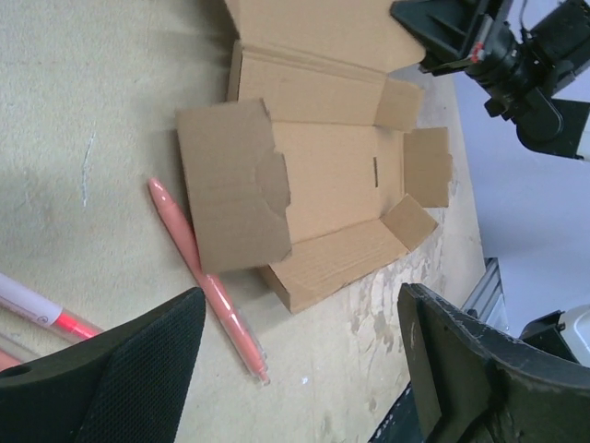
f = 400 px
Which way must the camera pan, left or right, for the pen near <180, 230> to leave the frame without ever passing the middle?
right
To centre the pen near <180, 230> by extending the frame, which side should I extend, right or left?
left
